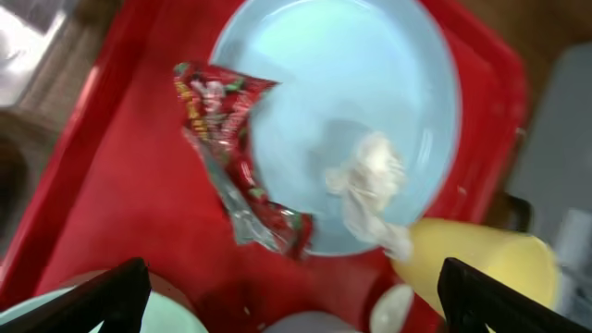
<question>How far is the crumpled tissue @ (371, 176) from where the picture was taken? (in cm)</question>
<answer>about 18.9 centimetres</answer>
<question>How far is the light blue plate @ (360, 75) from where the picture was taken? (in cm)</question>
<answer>about 21.6 centimetres</answer>
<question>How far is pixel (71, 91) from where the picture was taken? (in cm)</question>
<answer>about 16.3 centimetres</answer>
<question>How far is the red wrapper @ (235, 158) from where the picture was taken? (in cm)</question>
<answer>about 16.2 centimetres</answer>
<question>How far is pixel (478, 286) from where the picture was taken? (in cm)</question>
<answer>about 7.6 centimetres</answer>
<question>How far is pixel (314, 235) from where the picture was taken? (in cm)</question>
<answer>about 20.9 centimetres</answer>
